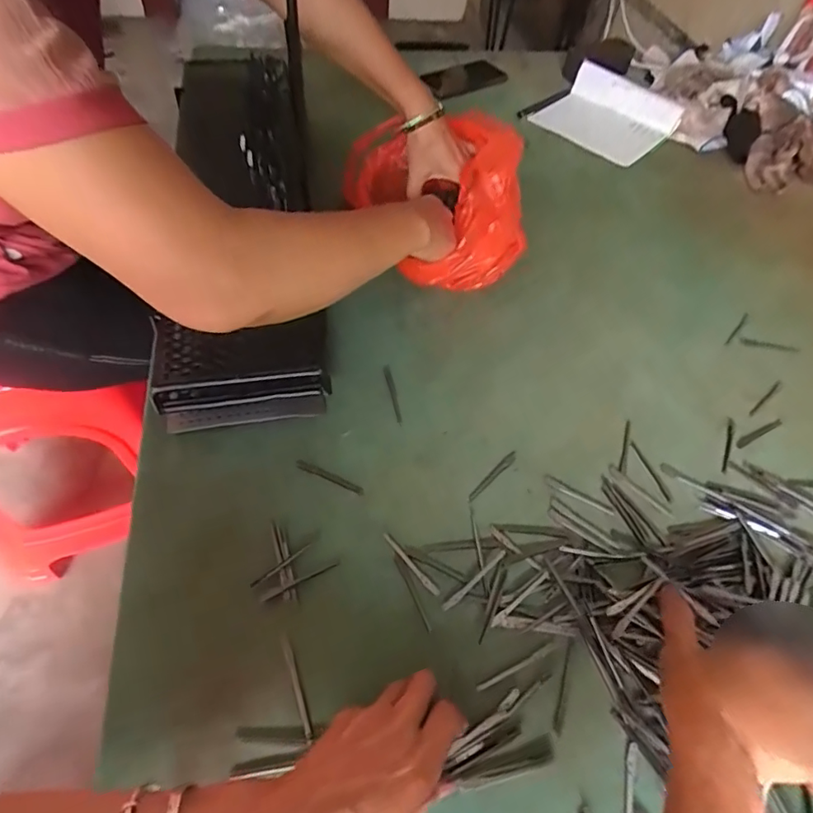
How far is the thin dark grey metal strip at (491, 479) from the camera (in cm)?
47.2
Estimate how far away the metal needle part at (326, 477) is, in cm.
46.0
